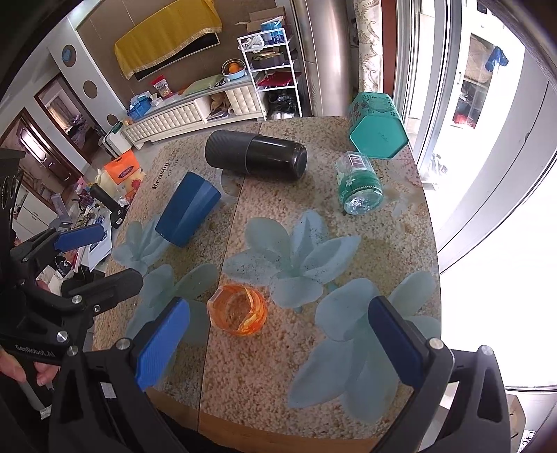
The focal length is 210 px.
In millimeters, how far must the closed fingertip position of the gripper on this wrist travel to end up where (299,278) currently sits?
159

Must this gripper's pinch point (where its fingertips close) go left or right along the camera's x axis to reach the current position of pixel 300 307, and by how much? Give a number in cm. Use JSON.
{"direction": "right", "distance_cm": 2.6}

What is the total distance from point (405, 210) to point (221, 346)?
34.0 cm

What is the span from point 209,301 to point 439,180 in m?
1.34

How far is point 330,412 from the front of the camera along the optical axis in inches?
7.67

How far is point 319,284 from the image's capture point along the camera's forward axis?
27.6cm

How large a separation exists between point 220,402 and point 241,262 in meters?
0.21

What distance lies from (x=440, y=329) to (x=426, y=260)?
0.10 m

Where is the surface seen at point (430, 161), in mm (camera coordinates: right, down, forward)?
(818, -405, 897)

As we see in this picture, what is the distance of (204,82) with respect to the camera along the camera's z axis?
1466 millimetres

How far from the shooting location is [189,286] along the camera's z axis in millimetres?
313

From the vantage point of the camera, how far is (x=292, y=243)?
0.31 metres

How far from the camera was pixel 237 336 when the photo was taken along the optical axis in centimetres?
26.5

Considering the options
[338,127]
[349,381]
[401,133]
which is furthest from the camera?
[338,127]

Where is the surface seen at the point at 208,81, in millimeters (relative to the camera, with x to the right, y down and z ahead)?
(-644, -1387, 1463)

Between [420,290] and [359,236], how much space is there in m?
0.12

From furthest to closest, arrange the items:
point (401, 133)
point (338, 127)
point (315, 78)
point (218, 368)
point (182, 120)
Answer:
point (182, 120) > point (315, 78) > point (338, 127) > point (401, 133) > point (218, 368)

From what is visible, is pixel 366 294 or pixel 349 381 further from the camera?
pixel 366 294

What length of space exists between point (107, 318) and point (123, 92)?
2.74 meters

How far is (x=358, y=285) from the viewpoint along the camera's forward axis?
26.4 centimetres

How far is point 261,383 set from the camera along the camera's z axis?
0.23 metres

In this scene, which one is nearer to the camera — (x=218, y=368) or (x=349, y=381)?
(x=349, y=381)

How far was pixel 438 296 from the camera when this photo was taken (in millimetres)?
228

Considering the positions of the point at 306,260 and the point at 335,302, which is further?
the point at 306,260

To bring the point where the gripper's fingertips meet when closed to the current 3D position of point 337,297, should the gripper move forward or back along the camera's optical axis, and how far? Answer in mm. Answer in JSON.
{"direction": "forward", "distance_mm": 133}

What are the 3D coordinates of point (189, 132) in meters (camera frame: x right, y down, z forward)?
(-0.941, -1.077, 1.896)

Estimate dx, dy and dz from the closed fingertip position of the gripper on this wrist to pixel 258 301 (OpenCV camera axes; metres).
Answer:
(-0.027, 0.041, 0.114)
